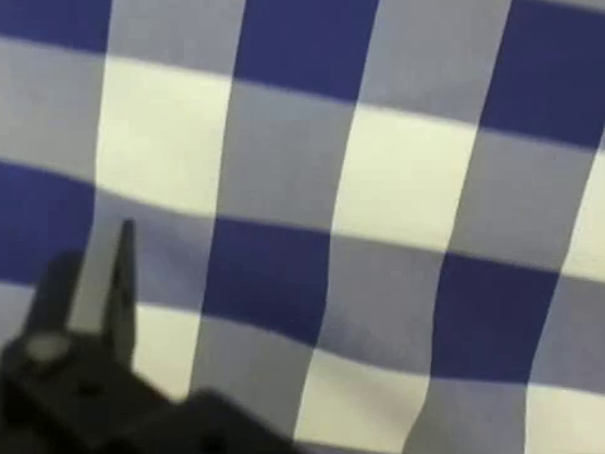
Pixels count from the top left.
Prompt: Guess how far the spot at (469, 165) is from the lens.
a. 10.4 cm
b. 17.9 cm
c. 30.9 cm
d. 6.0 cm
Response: c

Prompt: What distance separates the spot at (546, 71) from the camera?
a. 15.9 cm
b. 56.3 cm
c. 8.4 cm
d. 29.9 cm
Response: d

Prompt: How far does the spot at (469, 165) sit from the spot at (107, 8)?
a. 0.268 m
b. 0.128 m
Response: b

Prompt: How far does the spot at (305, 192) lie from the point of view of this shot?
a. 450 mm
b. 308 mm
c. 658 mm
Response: b

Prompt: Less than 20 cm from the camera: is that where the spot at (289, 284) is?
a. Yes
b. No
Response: b

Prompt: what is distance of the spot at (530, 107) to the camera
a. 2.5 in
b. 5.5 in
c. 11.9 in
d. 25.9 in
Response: c

